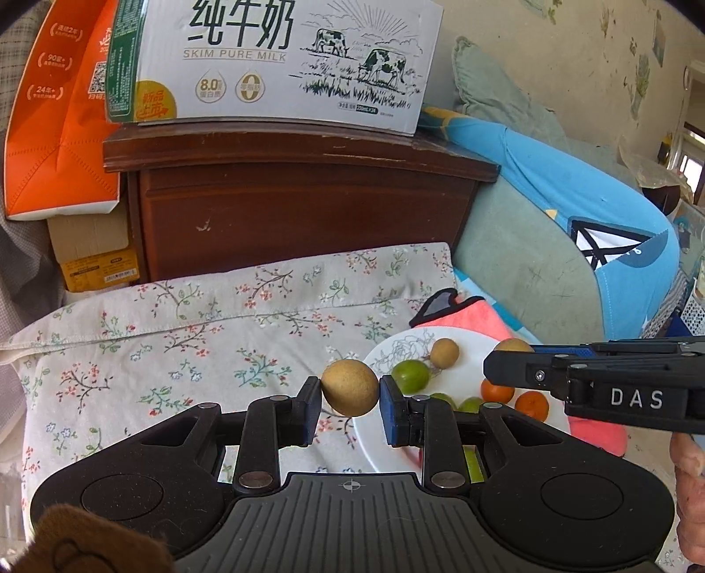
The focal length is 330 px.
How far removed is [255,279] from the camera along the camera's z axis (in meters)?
0.315

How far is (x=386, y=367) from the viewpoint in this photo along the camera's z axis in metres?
0.281

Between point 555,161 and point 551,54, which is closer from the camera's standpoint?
point 555,161

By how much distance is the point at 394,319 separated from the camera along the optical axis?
368 millimetres

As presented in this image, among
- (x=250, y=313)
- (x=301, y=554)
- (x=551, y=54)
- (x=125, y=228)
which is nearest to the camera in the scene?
(x=301, y=554)

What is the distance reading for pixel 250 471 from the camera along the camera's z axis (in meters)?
0.064

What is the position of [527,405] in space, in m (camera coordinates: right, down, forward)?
(0.147, 0.085, 0.241)

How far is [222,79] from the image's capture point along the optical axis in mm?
248

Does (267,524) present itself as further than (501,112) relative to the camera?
No

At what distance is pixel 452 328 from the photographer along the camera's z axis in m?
0.329

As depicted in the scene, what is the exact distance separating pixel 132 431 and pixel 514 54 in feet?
3.931

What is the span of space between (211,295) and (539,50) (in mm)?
1215

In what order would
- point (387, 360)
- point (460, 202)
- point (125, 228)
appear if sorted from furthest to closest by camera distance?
point (460, 202), point (125, 228), point (387, 360)

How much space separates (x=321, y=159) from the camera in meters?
0.293

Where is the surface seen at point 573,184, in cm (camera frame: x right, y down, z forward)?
(27.8, -15.1, 32.6)

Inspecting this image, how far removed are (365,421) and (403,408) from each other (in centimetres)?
13.6

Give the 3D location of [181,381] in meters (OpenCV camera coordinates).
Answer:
(-0.140, 0.062, 0.237)

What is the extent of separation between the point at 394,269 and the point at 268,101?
0.248m

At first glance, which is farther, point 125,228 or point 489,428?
point 125,228

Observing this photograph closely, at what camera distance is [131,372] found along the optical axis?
0.230 m

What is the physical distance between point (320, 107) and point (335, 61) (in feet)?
0.189

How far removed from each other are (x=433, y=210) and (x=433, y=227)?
0.028m

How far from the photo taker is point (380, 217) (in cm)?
39.2
